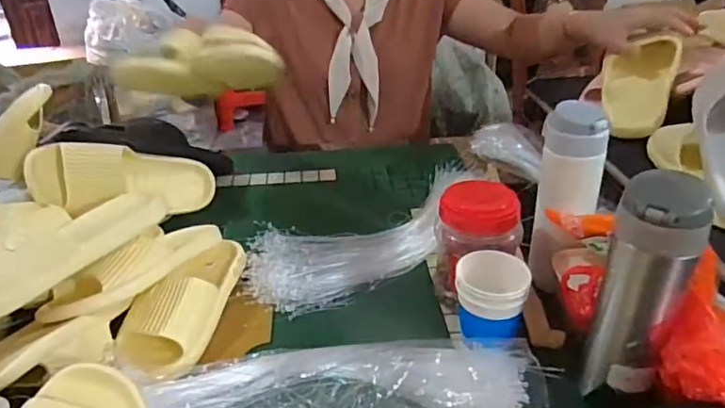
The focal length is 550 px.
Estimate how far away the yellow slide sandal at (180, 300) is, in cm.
65.1
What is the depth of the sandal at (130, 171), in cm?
77.8
